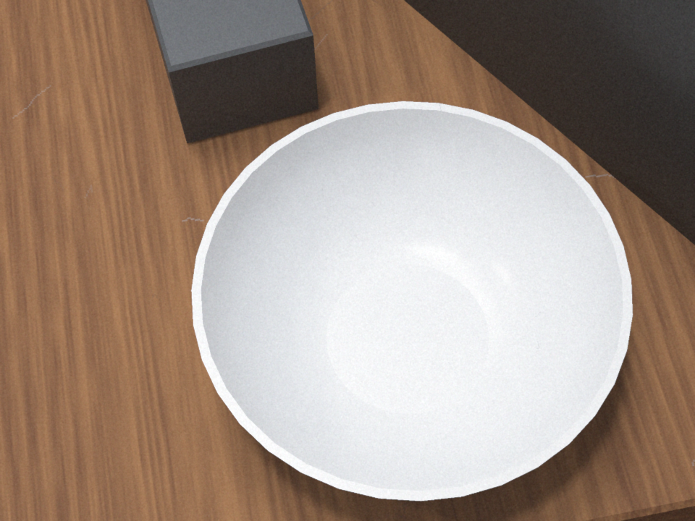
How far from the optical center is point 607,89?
1.413ft

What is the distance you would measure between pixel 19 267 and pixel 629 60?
0.760ft

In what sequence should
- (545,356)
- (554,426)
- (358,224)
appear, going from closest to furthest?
(554,426)
(545,356)
(358,224)

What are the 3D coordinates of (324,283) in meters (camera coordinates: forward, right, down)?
(0.443, -0.008, 0.008)

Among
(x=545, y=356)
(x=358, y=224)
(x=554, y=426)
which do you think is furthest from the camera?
(x=358, y=224)

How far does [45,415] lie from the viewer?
42.7cm

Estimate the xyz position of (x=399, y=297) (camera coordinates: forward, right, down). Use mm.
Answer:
(440, 19, 13)

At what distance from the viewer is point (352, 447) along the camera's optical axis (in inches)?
16.00

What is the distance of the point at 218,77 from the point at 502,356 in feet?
0.469

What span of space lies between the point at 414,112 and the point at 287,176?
0.163 feet

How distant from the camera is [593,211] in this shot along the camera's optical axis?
40.8 centimetres

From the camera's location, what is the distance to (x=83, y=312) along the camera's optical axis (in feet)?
1.459

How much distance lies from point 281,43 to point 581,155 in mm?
124

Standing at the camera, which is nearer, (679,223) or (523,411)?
(523,411)

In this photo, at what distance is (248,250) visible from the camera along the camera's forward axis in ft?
1.390

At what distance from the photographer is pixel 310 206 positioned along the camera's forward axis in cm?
43.8

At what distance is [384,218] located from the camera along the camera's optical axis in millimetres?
448

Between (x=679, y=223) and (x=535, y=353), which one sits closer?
(x=535, y=353)

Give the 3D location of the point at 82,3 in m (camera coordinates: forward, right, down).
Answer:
(0.508, -0.110, -0.107)

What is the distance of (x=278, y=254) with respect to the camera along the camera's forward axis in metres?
0.434

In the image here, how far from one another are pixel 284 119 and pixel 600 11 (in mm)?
135

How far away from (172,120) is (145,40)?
0.041 meters

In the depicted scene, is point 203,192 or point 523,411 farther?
point 203,192
